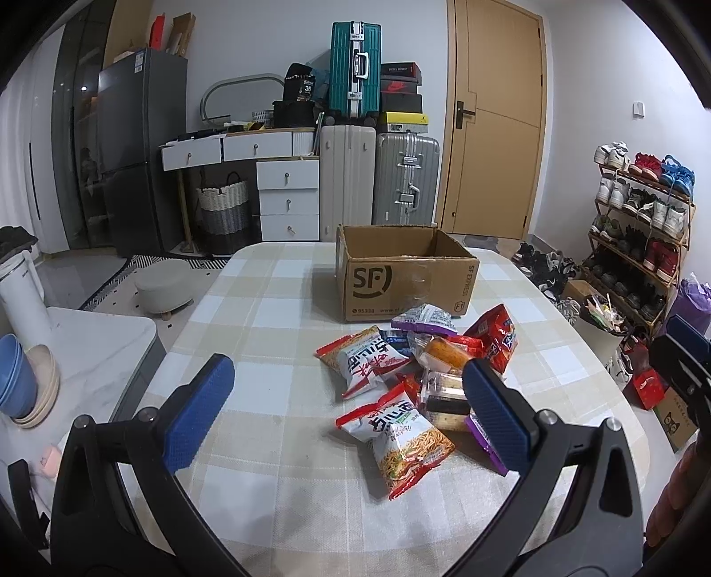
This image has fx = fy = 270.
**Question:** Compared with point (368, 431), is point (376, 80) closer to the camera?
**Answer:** No

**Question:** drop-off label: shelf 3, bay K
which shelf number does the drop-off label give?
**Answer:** Shelf 3

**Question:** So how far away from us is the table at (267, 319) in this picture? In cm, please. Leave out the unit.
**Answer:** 42.6

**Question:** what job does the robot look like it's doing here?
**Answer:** It looks like it's packing the snack packets into the cardboard box, or unpacking them from it.

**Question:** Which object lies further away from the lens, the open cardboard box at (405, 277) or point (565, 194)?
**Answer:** point (565, 194)

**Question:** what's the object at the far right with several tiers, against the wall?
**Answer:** It's a rack full of shoes.

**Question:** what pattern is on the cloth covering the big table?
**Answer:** It has a pale checked pattern.

